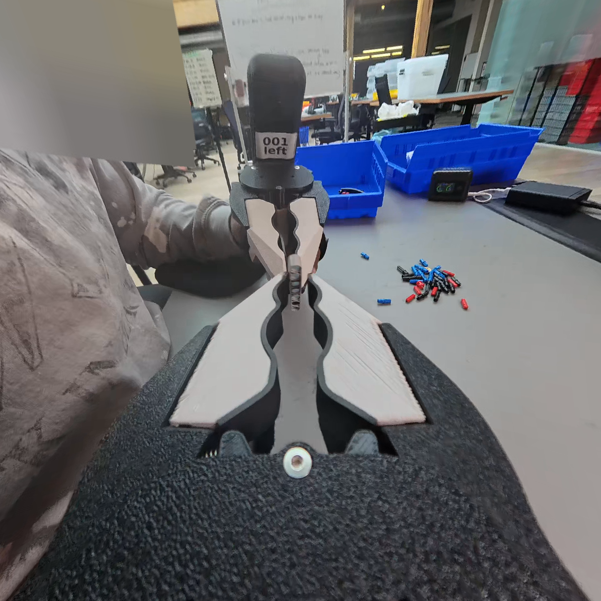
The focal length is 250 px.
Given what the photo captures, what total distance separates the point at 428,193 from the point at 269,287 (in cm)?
62.8

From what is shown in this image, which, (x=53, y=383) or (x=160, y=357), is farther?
(x=160, y=357)

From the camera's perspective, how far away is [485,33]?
15.433 ft

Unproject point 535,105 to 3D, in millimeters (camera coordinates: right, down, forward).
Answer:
(3669, -3053, 3938)

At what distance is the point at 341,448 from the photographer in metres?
0.184

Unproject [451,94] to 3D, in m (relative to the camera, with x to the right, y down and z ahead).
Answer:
(1.658, -2.260, 2.769)

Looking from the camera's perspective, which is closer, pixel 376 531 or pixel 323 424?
pixel 376 531

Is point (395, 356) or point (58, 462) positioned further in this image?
point (58, 462)

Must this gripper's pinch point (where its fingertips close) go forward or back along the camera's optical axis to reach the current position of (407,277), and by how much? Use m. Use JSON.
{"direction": "forward", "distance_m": 0.183}

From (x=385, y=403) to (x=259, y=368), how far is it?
0.123ft

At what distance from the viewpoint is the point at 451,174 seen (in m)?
0.512

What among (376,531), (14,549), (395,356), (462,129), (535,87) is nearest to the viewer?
(376,531)

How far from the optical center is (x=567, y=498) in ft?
0.494

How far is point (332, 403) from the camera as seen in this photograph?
0.070 m

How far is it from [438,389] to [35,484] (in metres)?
0.240

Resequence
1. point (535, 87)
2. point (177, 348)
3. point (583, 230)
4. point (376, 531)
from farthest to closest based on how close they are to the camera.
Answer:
1. point (535, 87)
2. point (583, 230)
3. point (177, 348)
4. point (376, 531)

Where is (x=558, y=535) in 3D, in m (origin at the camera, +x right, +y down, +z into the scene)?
(0.142, 0.130, 0.139)

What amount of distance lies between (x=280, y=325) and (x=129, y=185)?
1.211 ft

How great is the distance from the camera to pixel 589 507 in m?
0.147

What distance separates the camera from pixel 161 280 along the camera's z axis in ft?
1.289

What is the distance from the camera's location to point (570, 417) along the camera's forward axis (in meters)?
0.185

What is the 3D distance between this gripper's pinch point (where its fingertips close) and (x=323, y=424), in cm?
12.0

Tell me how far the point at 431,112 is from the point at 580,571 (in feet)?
12.506

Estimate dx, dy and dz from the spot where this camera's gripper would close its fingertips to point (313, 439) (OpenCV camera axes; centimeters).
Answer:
(1.0, 12.0, 4.0)

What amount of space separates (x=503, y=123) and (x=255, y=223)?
253.64 inches

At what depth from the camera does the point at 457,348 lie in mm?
244

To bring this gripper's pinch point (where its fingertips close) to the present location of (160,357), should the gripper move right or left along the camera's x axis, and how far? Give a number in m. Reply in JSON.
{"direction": "left", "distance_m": 0.142}
